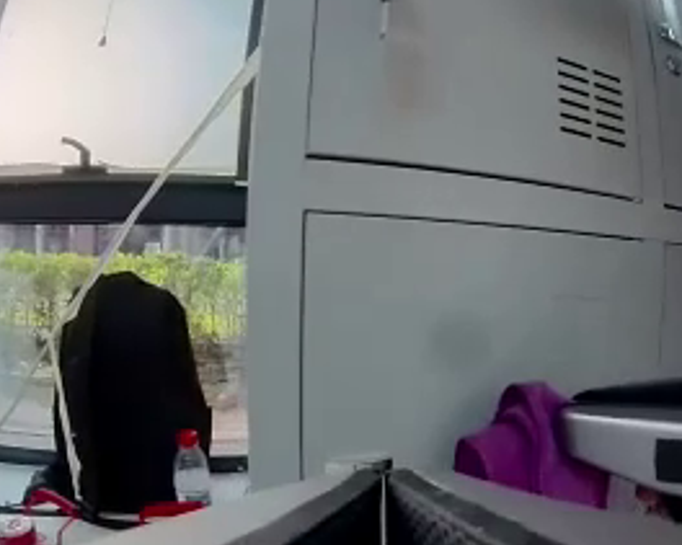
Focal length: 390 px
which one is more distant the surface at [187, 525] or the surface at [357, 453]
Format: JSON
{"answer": "surface at [357, 453]"}
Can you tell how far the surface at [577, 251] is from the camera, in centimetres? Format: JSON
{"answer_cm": 24.2}
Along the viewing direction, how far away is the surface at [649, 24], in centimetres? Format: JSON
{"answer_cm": 25.8}
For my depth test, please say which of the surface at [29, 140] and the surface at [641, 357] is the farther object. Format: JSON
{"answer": "surface at [29, 140]"}
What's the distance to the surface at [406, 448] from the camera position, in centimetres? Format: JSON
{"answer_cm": 22.4}
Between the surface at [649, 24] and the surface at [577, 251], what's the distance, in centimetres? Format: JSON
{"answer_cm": 24.2}
